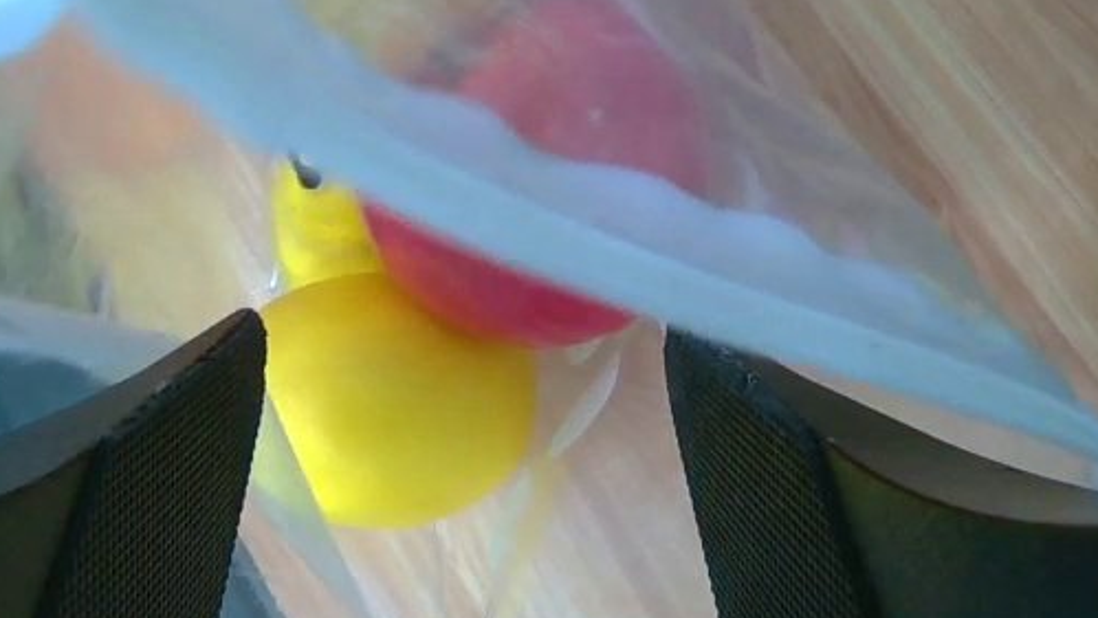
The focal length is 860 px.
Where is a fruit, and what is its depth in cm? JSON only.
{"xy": [405, 412], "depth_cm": 20.3}
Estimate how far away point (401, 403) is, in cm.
20.3
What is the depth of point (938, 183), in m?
0.252
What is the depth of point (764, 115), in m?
0.267
